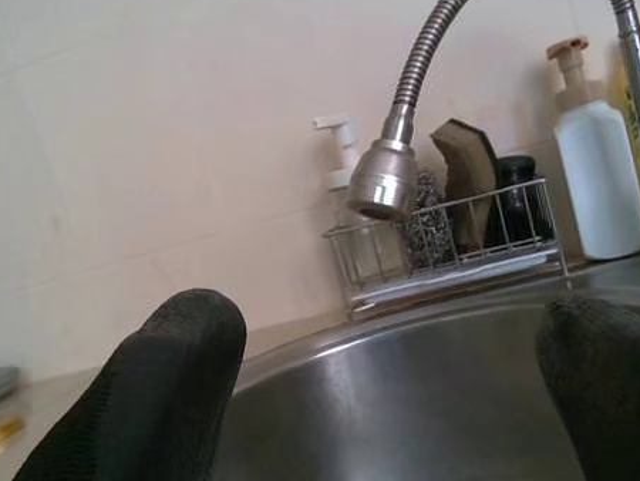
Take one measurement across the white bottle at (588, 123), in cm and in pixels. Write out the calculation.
Actual size: about 18.4 cm
Opposite edges: (568, 41), (620, 256)
Size in the image = sqrt((620 - 568)^2 + (256 - 41)^2) = 221 px
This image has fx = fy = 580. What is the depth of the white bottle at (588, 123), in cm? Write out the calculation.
Depth = focal length * actual size / size in the image = 580 * 18.4 / 221 = 48.3 cm
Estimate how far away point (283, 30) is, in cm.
57.6
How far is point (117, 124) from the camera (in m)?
0.628
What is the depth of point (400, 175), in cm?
33.3
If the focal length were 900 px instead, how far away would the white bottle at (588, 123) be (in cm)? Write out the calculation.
Depth = focal length * actual size / size in the image = 900 * 18.4 / 221 = 74.9 cm
